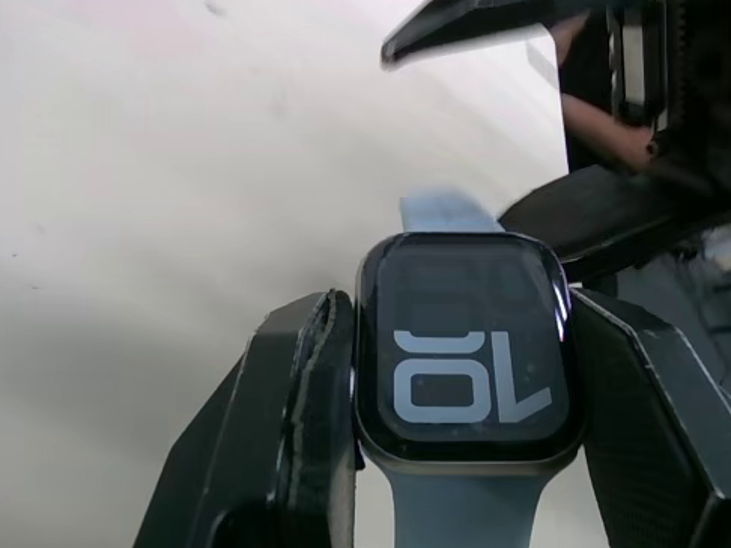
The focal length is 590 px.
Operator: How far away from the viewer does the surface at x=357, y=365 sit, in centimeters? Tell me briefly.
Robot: The depth is 8.9 cm.
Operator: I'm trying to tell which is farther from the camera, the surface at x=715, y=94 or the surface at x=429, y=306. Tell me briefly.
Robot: It would be the surface at x=715, y=94.
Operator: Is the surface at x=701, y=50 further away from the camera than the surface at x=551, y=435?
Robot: Yep.
